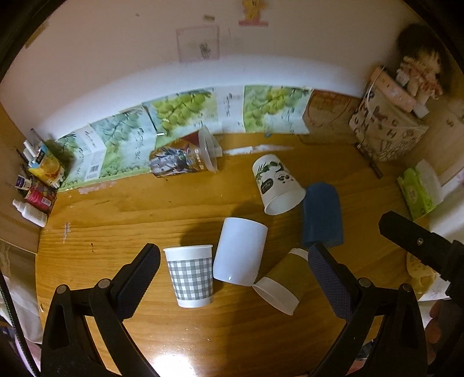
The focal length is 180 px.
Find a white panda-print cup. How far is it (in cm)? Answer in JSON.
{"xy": [277, 184], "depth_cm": 25.6}
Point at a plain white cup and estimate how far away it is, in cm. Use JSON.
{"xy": [241, 251], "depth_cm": 22.7}
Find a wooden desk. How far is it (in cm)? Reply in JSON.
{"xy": [116, 215], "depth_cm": 30.1}
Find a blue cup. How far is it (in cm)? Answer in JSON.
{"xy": [322, 215], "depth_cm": 24.3}
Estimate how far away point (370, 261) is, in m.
0.25
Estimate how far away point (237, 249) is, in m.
0.23
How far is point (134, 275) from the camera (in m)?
0.07
